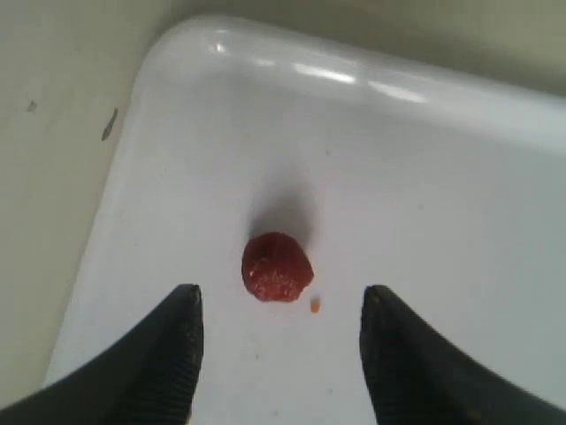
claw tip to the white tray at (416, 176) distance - 9 cm
